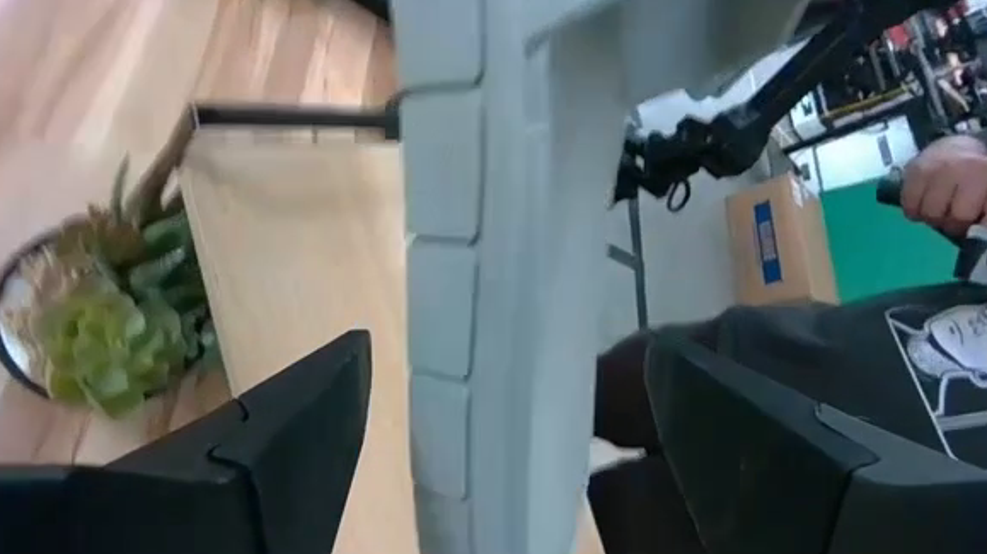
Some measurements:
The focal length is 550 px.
Q1. The small succulent pot at (92, 321) is how far from the camera in millimetres?
A1. The distance between the lens and the small succulent pot at (92, 321) is 269 mm.

Q2. Which way is the small succulent pot at (92, 321), left or right of the gripper jaws?
A2. The lateral correction needed for the small succulent pot at (92, 321) is to the left.

